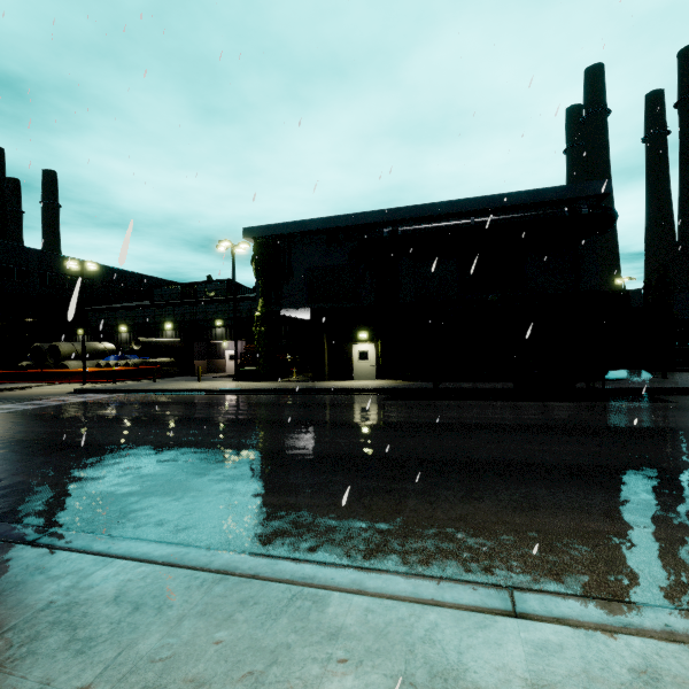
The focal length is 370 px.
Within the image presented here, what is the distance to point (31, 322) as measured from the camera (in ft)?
137

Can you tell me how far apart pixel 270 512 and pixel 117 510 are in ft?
7.81

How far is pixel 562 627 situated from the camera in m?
2.62

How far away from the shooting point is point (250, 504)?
564cm

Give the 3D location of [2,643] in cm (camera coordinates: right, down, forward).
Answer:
(-248, 218, 271)

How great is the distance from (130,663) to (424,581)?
2235mm

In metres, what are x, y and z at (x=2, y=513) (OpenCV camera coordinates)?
(-5.17, 2.57, 5.66)

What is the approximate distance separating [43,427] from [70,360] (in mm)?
26941

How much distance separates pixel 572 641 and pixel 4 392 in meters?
36.6

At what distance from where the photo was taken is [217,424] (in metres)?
12.2

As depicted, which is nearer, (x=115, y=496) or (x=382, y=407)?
(x=115, y=496)

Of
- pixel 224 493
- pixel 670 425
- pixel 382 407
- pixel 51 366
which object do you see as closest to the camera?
pixel 224 493

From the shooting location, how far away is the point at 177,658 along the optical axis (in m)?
2.50

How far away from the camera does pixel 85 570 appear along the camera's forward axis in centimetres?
360

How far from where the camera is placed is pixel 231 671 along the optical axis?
2384mm

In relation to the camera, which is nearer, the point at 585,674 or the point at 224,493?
the point at 585,674

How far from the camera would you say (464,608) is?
2837 millimetres

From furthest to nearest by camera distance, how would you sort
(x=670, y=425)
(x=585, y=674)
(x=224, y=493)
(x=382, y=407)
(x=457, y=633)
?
(x=382, y=407) → (x=670, y=425) → (x=224, y=493) → (x=457, y=633) → (x=585, y=674)

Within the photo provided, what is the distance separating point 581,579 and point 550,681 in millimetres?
1739

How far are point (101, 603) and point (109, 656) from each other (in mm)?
694

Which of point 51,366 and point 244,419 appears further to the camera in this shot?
point 51,366

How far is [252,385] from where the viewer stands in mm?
23392

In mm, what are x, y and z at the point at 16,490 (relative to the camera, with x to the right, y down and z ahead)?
(-5818, 2608, 6638)
